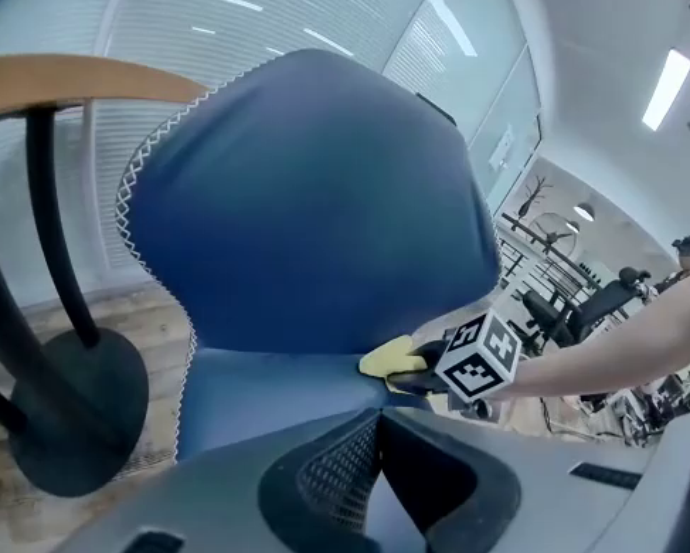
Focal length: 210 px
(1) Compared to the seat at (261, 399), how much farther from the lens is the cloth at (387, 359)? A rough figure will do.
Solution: Roughly 8 cm.
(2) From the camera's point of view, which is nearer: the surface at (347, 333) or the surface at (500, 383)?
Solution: The surface at (500, 383).
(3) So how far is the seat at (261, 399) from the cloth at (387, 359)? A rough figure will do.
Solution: Roughly 20 cm.
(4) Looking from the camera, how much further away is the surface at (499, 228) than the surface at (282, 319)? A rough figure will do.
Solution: Roughly 78 cm.
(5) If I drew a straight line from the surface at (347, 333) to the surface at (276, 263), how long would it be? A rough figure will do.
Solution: Roughly 15 cm.
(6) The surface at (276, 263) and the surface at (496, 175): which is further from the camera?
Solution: The surface at (496, 175).
